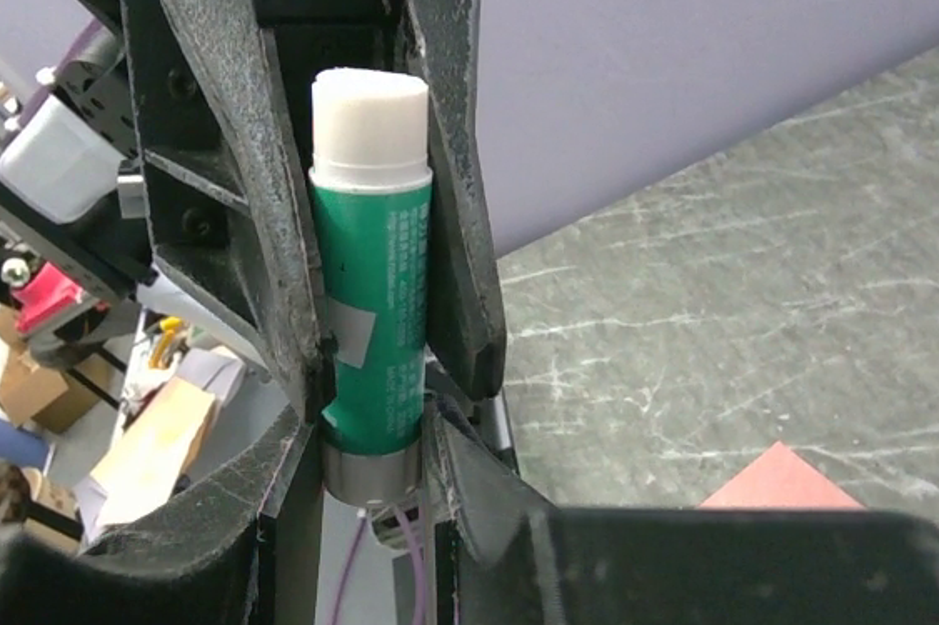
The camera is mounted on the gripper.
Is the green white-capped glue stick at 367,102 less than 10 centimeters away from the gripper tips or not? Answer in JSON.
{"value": true}
